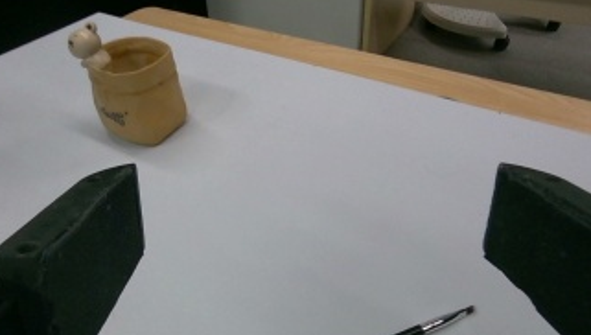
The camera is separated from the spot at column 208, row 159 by 0.35 meters.
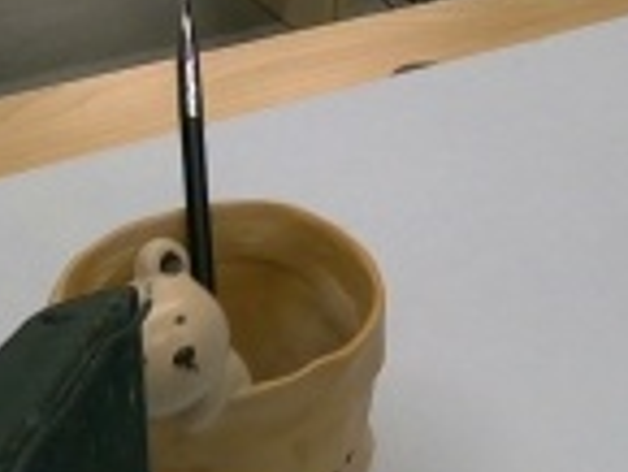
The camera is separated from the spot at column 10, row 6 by 1.87 meters.
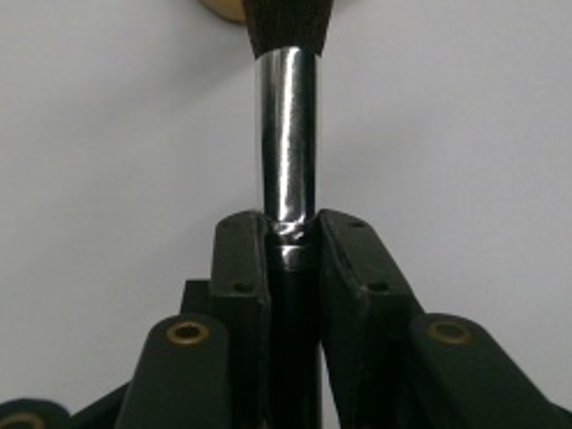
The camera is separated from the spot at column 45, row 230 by 0.18 meters.
